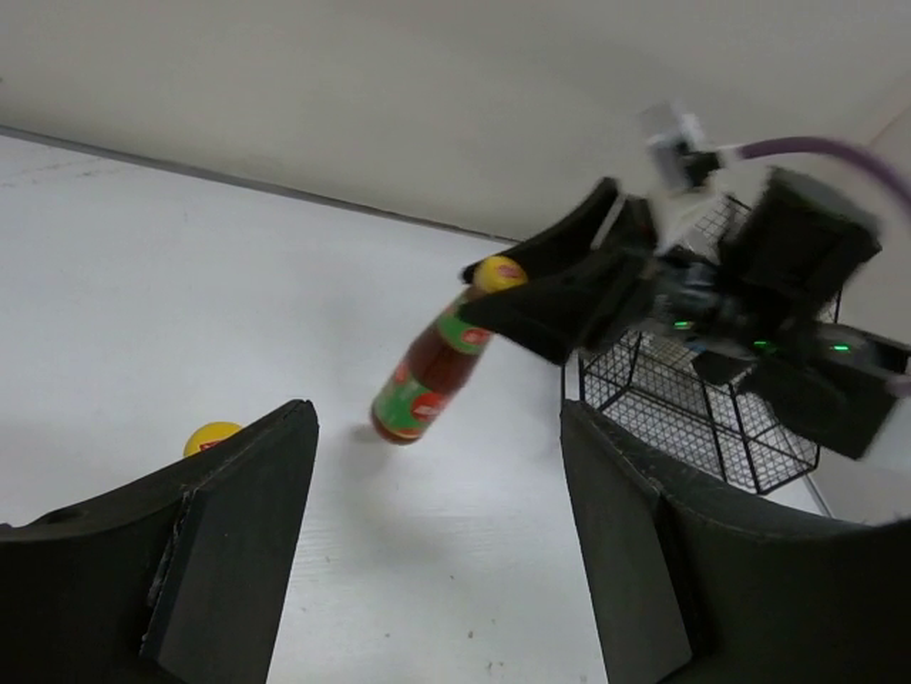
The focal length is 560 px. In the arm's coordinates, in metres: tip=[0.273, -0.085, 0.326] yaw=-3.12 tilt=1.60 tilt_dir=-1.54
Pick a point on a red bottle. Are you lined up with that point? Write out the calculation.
Red bottle: pixel (437, 364)
Going straight down, the gripper lands at: (250, 657)
Error right in the image ≈ 0.074 m
Error up in the image ≈ 0.174 m
Image right, in the arm's axes = (cos(yaw), sin(yaw)) = (cos(-3.12), sin(-3.12)) = (-1.000, -0.022)
Image up, in the arm's axes = (-sin(yaw), cos(yaw)) = (0.022, -1.000)
Move = error right · image right + error up · image up = 0.074 · (-1.000, -0.022) + 0.174 · (0.022, -1.000) = (-0.070, -0.176) m
Target = tip + move = (0.273, -0.085) + (-0.070, -0.176) = (0.203, -0.261) m
Length of the move = √((-0.070)² + (-0.176)²) = 0.189 m
Lined up (within 0.02 m)? 0.189 ≥ 0.02, so no
